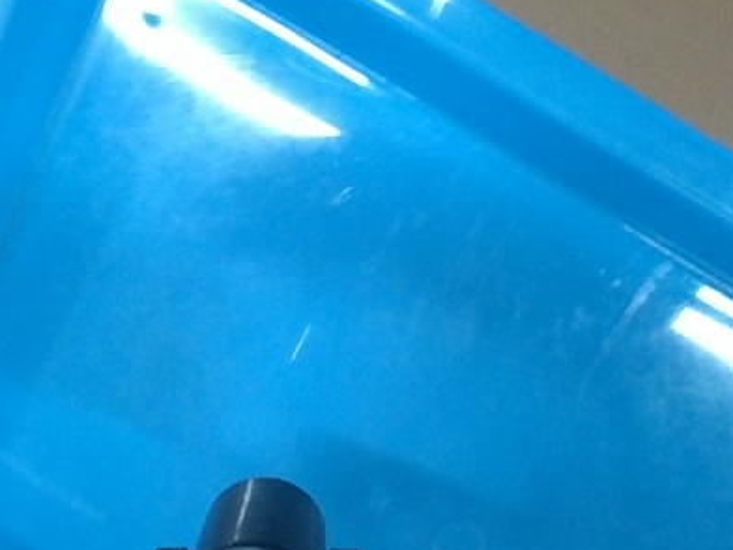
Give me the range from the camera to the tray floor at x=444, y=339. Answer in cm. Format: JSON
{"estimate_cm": 21.8}
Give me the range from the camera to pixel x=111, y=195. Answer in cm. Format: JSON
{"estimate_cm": 21.3}
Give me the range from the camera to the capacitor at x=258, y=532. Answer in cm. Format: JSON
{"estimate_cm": 14.0}
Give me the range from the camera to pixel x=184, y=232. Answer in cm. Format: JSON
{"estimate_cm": 21.4}
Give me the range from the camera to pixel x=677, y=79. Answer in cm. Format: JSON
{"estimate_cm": 20.8}
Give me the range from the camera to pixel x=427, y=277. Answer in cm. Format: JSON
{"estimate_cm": 21.5}
